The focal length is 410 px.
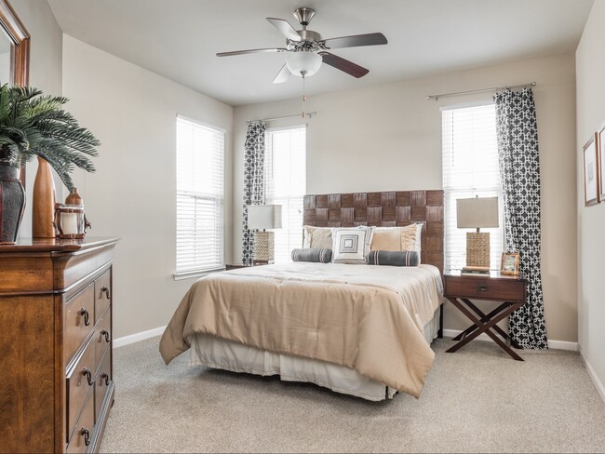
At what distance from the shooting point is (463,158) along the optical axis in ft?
14.7

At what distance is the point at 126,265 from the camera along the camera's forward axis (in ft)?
13.7

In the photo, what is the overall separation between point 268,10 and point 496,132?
8.45ft

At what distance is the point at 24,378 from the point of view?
1.46 metres

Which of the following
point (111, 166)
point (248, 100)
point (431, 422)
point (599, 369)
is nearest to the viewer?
point (431, 422)

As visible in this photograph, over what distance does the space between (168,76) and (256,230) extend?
81.9 inches

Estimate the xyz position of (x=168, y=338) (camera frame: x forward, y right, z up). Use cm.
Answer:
(326, -105, -88)

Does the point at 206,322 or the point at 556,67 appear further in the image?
the point at 556,67

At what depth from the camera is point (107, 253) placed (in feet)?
7.98

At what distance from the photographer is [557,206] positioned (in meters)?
4.03

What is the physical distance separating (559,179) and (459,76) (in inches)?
58.2

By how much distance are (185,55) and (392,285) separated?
9.77 feet

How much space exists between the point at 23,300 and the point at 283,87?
162 inches

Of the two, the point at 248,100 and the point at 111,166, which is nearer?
the point at 111,166

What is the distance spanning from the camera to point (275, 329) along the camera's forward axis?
2885mm

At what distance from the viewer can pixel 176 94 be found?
483cm

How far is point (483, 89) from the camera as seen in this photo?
433cm

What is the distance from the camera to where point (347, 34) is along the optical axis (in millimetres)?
3617

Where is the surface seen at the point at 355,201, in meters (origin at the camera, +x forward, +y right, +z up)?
(4.89, 0.62, 0.30)

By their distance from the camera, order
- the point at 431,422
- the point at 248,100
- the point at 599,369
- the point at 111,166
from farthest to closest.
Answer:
the point at 248,100, the point at 111,166, the point at 599,369, the point at 431,422

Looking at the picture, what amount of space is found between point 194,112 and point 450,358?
156 inches

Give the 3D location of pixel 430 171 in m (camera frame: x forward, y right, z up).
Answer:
(4.60, 1.42, 0.62)

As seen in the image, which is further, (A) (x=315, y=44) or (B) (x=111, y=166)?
(B) (x=111, y=166)
